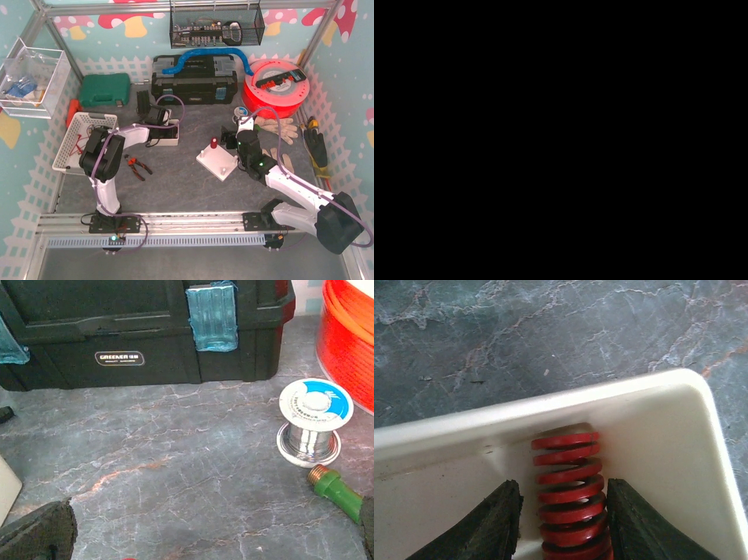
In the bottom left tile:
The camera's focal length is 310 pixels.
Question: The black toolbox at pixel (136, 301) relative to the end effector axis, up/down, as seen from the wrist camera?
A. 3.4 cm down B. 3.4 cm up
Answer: B

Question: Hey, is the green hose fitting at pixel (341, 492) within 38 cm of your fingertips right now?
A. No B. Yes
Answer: B

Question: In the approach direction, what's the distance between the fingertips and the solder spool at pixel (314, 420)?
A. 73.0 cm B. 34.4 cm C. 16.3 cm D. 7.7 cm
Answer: C

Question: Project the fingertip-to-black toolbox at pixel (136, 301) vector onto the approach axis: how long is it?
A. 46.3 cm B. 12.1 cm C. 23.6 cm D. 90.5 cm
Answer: C

